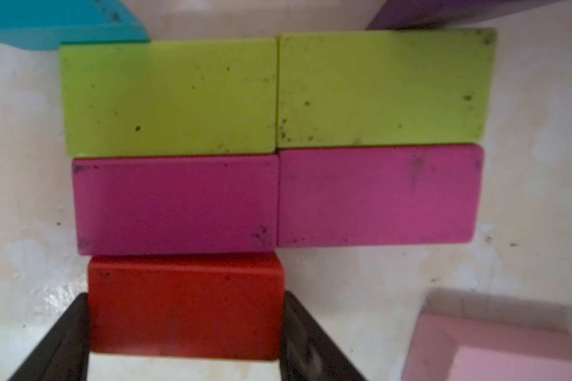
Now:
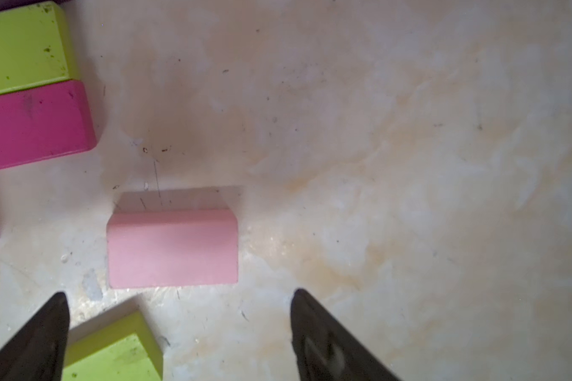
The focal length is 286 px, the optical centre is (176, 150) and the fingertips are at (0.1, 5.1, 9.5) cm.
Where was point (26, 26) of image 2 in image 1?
[450, 58]
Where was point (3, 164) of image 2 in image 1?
[353, 242]
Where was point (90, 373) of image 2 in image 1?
out of view
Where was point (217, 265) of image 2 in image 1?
out of view
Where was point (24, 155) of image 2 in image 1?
[387, 236]
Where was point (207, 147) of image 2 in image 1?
[570, 251]
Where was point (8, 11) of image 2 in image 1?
[432, 31]
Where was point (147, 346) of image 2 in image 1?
out of view
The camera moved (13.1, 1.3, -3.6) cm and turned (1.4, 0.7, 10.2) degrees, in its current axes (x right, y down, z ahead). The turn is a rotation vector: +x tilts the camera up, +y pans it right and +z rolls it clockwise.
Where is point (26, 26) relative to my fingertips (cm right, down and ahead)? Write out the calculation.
In image 1: (450, 58)
Lens distortion: small
Without the rotation = (450, 58) rotated by (-1.4, -0.7, -10.2) degrees = (421, 21)
Parallax in x = 421 − 26 = 395 px
Pixels from centre = 421 − 176 = 245 px
Depth = (focal length × move right − pixels from centre × move ahead) ÷ parallax = (286 × 13.1 − 245 × (-3.6)) ÷ 395 = (3746.6 − (-882)) ÷ 395 = 4628.6 ÷ 395 = 11.7 cm
Right of the camera ≈ -6.2 cm
Down from the camera ≈ -4.7 cm
Offset = (right, down, depth) − fingertips = (-6.2, -4.7, 11.7) − (0.1, 5.1, 9.5) = (-6.3, -9.8, 2.2) cm
Between the fingers? no
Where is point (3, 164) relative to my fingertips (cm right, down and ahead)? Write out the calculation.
In image 1: (353, 242)
Lens distortion: small
Without the rotation = (353, 242) rotated by (-1.4, -0.7, -10.2) degrees = (363, 216)
Parallax in x = 363 − 3 = 360 px
Pixels from centre = 363 − 176 = 187 px
Depth = (focal length × move right − pixels from centre × move ahead) ÷ parallax = (286 × 13.1 − 187 × (-3.6)) ÷ 360 = (3746.6 − (-673.2)) ÷ 360 = 4419.8 ÷ 360 = 12.3 cm
Right of the camera = (x − centre x) × depth ÷ focal length = (3 − 176) × 12.3 ÷ 286 = -7.4 cm
Down from the camera = (y − centre y) × depth ÷ focal length = (164 − 150) × 12.3 ÷ 286 = 0.6 cm
Offset = (right, down, depth) − fingertips = (-7.4, 0.6, 12.3) − (0.1, 5.1, 9.5) = (-7.5, -4.5, 2.8) cm
Between the fingers? no
